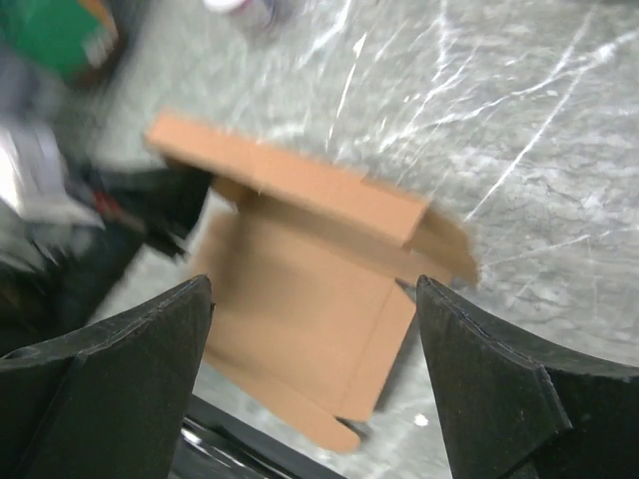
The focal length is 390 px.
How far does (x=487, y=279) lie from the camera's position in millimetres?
340

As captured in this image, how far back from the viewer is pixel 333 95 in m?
0.43

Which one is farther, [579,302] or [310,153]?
[310,153]

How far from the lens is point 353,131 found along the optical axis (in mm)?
414

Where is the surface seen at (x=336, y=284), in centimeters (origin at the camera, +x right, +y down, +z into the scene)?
(1.0, 4.6, 38.3)

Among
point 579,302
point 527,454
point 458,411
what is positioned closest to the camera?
point 527,454

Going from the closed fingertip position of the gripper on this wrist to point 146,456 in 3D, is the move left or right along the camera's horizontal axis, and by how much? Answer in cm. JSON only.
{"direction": "left", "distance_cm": 3.9}

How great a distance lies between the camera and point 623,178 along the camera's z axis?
0.32 m

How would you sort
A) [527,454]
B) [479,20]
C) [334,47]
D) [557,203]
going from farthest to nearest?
[334,47] → [479,20] → [557,203] → [527,454]

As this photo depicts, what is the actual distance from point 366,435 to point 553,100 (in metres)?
0.34

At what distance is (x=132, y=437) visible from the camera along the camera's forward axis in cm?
9.0

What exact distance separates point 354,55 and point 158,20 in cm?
31.8

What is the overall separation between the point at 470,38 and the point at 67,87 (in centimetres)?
57.2

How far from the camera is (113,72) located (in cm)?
55.3

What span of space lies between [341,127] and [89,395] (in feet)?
1.25

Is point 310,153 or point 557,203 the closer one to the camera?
point 557,203

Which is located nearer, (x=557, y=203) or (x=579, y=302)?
(x=579, y=302)

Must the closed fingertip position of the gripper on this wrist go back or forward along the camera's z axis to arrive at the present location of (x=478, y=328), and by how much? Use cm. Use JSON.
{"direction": "back", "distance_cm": 5.6}

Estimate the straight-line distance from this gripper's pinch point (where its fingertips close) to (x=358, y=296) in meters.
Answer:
0.23

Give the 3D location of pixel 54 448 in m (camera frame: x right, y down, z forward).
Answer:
(-0.047, 0.036, 0.067)

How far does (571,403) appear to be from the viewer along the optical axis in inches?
2.14

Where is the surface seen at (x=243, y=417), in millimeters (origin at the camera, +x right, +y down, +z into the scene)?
(-83, 180, 390)

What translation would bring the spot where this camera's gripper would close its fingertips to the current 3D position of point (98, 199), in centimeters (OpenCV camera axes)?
(-15.6, -4.6, 12.5)

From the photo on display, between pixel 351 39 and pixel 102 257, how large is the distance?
0.34 meters

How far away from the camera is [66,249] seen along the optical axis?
29.8 cm

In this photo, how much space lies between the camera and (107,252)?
30.2 cm

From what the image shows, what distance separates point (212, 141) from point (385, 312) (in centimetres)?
21.1
